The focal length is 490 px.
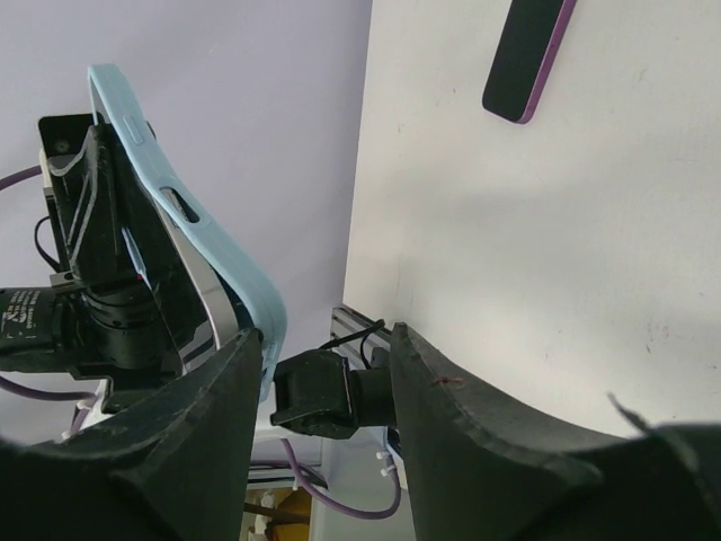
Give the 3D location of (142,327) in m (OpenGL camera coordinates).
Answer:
(-0.149, -0.039, -0.322)

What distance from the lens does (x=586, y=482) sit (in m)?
0.044

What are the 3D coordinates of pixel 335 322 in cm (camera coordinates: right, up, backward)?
(-4.4, -8.9, -82.7)

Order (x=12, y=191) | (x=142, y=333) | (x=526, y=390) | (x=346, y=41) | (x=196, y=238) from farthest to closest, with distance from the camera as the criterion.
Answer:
(x=346, y=41)
(x=12, y=191)
(x=526, y=390)
(x=142, y=333)
(x=196, y=238)

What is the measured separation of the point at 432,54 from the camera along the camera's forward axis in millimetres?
570

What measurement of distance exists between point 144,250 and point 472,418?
0.691 ft

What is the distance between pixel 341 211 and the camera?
2.730 ft

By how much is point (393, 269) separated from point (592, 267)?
314 millimetres

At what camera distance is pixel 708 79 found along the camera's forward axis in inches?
10.29

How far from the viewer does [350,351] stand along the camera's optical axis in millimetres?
729

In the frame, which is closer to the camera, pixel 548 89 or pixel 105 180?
pixel 105 180

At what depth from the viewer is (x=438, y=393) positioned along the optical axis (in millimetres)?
91

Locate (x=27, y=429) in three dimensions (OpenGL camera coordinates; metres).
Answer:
(-0.513, -0.246, -0.711)

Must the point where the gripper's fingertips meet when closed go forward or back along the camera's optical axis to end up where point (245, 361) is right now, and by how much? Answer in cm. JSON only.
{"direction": "back", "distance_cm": 3.5}

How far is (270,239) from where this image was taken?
2.621 feet

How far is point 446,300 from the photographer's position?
0.488 m

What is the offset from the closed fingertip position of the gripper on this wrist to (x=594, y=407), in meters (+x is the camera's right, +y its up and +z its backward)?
(0.155, -0.066, -0.160)

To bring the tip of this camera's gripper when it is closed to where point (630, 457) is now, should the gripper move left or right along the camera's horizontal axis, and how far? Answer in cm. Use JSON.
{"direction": "right", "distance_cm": 3.1}

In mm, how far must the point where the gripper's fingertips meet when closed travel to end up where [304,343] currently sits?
711

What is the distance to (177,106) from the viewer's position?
72.1 centimetres

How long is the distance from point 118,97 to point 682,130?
28.2 centimetres

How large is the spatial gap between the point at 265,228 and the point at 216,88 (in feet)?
0.746

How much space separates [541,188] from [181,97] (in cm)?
57.1

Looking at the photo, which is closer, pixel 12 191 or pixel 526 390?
pixel 526 390

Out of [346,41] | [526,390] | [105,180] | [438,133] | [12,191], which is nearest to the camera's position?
[105,180]

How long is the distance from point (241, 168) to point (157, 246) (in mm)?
551
